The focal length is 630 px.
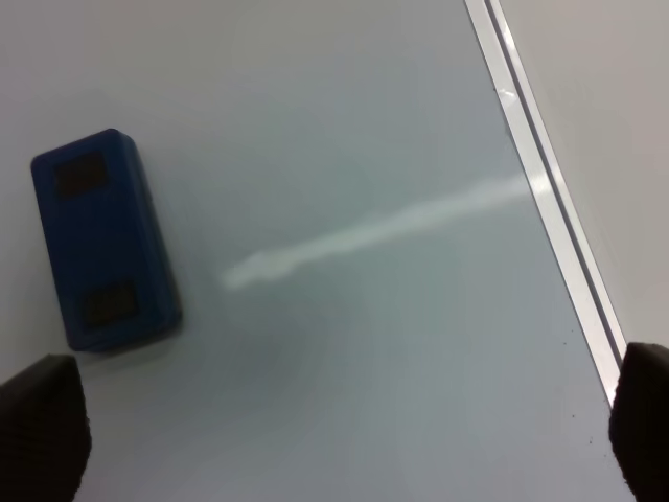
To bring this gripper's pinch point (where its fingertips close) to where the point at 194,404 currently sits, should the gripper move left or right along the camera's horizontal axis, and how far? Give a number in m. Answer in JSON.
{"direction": "left", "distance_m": 0.079}

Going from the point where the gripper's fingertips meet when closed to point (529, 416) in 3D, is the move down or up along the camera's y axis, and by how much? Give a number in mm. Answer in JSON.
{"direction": "down", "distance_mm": 53}

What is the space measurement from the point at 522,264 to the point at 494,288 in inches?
0.77

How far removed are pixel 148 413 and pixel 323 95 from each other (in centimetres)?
20.5

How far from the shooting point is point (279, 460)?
334 millimetres

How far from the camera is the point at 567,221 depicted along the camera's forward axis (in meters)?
0.347

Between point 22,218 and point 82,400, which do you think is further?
point 22,218

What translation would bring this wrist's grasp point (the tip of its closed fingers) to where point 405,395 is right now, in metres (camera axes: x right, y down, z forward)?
(0.033, 0.045, 0.213)

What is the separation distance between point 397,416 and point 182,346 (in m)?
0.124

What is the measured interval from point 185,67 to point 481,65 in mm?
177

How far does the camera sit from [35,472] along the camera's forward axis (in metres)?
0.099

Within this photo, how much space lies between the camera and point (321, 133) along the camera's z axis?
1.215 feet

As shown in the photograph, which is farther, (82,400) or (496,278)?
(496,278)

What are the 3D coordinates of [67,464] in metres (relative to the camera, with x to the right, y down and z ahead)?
(-0.046, 0.037, 0.110)

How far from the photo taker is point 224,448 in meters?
0.339

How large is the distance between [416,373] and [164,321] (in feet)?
0.442

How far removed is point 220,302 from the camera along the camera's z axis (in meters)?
0.356

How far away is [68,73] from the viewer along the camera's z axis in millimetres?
400

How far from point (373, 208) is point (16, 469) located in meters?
0.277

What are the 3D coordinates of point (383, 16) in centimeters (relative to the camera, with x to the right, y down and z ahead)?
(2.8, -14.1, 38.4)

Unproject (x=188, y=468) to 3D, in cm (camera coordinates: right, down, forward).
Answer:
(-7.8, 11.4, 33.9)

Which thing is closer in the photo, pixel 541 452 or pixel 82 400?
pixel 82 400

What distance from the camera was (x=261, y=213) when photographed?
14.34 inches

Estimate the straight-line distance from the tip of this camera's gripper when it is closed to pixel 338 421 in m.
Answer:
0.222

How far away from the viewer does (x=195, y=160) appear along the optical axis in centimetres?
37.6
